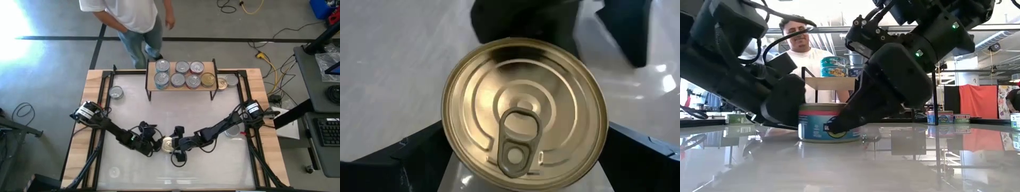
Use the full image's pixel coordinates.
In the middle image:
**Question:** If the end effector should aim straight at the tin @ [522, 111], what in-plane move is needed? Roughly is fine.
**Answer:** Move 0cm left and 2cm up.

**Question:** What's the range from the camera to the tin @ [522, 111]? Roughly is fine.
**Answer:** Approximately 8cm.

